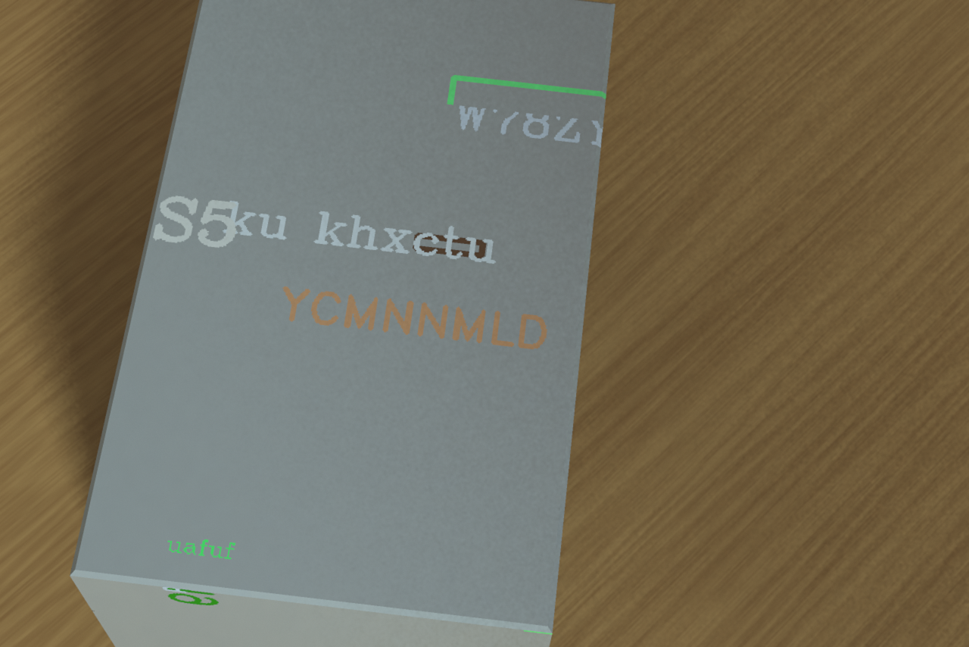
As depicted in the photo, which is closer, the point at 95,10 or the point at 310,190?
the point at 310,190

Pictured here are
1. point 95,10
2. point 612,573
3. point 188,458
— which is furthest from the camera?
point 95,10

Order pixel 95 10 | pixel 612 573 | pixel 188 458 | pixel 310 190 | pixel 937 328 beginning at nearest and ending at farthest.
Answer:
1. pixel 188 458
2. pixel 310 190
3. pixel 612 573
4. pixel 937 328
5. pixel 95 10

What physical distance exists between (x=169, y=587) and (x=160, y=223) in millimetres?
63

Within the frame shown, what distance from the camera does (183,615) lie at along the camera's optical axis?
0.915 ft

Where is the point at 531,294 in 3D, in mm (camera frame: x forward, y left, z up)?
(287, -8, 5)

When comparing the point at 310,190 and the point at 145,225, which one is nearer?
the point at 310,190

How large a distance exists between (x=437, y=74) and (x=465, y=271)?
3.9cm

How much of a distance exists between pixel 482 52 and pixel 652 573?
105mm

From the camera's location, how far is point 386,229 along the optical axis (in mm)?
292

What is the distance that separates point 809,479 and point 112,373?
0.141m

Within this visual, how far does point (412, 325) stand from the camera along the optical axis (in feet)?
0.932

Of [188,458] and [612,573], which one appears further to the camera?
[612,573]

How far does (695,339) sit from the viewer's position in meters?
0.356

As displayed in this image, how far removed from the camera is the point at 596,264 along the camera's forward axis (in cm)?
36.3

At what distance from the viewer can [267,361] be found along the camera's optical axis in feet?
0.921

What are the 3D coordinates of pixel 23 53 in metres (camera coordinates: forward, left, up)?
(0.381, 0.101, 0.059)

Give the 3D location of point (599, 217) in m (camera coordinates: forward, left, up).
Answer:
(0.367, -0.024, 0.023)

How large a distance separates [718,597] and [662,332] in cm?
5.6

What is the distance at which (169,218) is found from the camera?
0.291m

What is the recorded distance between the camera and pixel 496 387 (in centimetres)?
28.0

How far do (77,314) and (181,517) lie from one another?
0.322 feet

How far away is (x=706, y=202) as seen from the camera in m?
0.370
